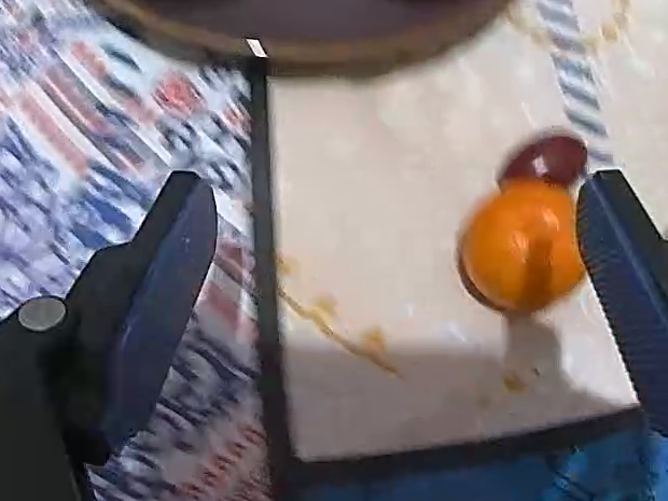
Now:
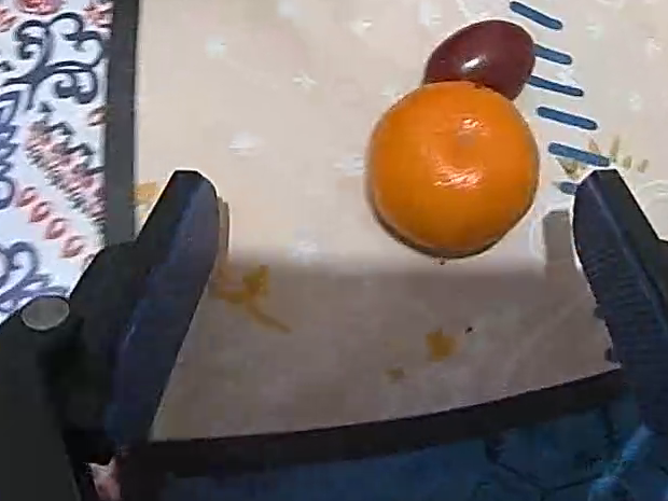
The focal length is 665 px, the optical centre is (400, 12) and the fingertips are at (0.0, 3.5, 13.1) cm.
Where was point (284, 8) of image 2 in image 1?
[388, 115]
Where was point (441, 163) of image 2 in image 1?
[522, 245]
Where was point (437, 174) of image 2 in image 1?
[520, 253]
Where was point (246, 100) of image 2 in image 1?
[363, 194]
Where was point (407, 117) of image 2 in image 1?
[489, 207]
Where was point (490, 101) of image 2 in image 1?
[551, 192]
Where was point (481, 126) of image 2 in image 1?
[544, 211]
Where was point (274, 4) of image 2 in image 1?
[379, 111]
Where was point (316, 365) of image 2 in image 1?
[421, 399]
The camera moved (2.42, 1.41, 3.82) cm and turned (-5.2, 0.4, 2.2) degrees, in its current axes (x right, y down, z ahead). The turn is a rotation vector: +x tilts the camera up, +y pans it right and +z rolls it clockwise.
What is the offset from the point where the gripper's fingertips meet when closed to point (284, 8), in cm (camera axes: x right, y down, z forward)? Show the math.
In image 1: (388, 115)
Lens distortion: small
Without the rotation = (388, 115) rotated by (5.2, -0.4, -2.2) degrees = (386, 54)
Parallax in x = 386 - 284 = 102 px
Pixels from centre = 386 - 400 = -14 px
Depth = (focal length * move right - pixels from centre * move ahead) / parallax = (665 * 2.42 - (-14) * 3.82) / 102 = (1609.3 - (-53.48)) / 102 = 1662.78 / 102 = 16.3 cm
Right of the camera = (x - centre x) * depth / focal length = (284 - 400) * 16.3 / 665 = -2.8 cm
Down from the camera = (y - centre y) * depth / focal length = (8 - 12) * 16.3 / 665 = -0.1 cm
Offset = (right, down, depth) - fingertips = (-2.8, -0.1, 16.3) - (0.0, 3.5, 13.1) = (-2.8, -3.6, 3.2) cm
If I closed now, would that point be between the fingertips? no
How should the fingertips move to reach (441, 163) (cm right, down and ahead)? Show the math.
In image 1: (522, 245)
Lens distortion: too large to triangulate
Depth by eye ≈ 12.3 cm
Right of the camera = (x - centre x) * depth / focal length = (441 - 400) * 12.3 / 665 = 0.8 cm
Down from the camera = (y - centre y) * depth / focal length = (163 - 12) * 12.3 / 665 = 2.8 cm
Offset = (right, down, depth) - fingertips = (0.8, 2.8, 12.3) - (0.0, 3.5, 13.1) = (0.8, -0.7, -0.8) cm
If I closed now, would that point be between the fingertips? yes
